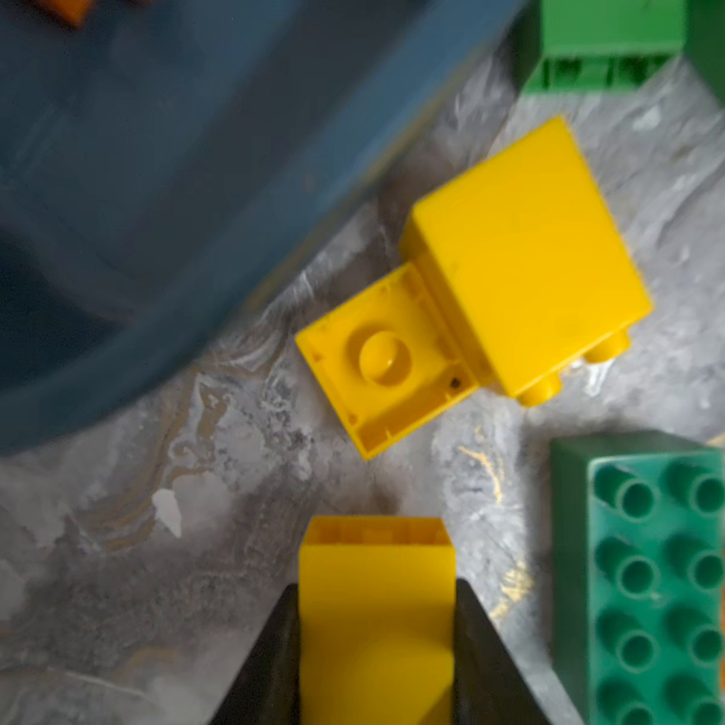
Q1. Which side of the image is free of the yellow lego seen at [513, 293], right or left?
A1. Left.

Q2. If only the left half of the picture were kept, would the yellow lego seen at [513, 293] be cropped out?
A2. Yes.

